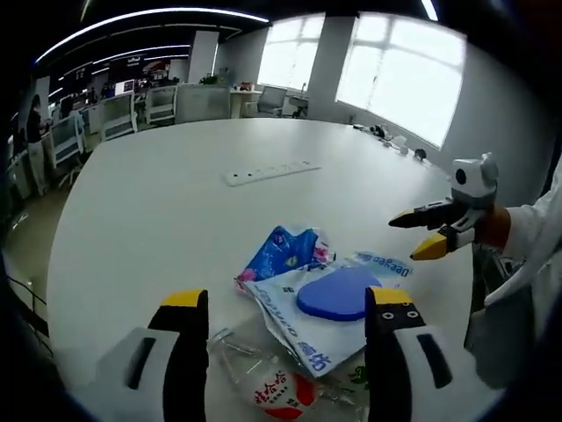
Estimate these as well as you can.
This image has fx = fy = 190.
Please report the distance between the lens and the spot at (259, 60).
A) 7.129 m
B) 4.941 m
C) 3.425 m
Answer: C
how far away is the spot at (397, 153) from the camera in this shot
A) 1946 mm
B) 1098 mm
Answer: B
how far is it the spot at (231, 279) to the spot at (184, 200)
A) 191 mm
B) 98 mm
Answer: A
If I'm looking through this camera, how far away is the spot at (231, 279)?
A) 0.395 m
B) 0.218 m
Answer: B
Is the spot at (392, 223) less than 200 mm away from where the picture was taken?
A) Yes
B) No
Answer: B
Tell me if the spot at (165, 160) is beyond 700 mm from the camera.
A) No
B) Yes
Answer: A
